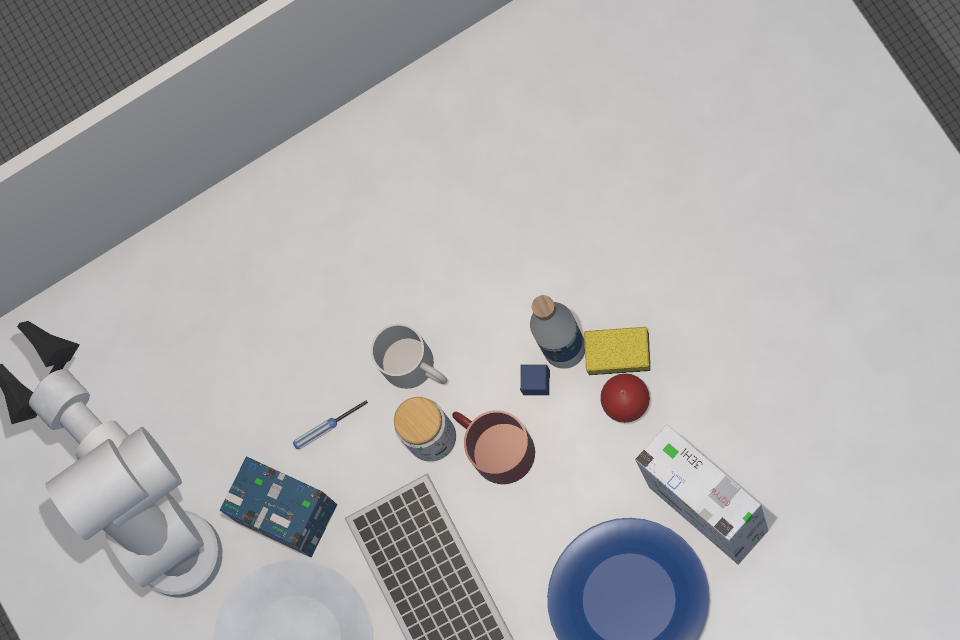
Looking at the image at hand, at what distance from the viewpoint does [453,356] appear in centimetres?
368.4

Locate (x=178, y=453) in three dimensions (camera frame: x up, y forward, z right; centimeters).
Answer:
(-18.8, 371.1, -42.5)

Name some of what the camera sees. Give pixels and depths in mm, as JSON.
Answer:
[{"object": "cube", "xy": [535, 380], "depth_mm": 3620}, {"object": "jar", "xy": [424, 429], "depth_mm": 3540}]

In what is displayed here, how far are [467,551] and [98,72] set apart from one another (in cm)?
146.8

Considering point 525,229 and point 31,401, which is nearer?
point 31,401

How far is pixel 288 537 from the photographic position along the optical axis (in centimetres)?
355.3

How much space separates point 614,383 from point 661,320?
5.15 inches

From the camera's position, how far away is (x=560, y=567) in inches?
140.61

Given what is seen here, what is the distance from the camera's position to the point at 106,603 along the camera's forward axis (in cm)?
367.3

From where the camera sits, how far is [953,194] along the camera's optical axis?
3.631 metres

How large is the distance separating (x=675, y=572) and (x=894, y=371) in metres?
0.405

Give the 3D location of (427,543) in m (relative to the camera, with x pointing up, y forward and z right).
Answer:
(-0.306, 3.606, -0.072)

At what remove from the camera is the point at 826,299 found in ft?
11.884

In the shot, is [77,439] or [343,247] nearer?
[77,439]

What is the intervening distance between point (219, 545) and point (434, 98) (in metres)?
0.709

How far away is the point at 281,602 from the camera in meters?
3.631

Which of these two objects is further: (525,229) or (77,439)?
(525,229)

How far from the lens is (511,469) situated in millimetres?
3553
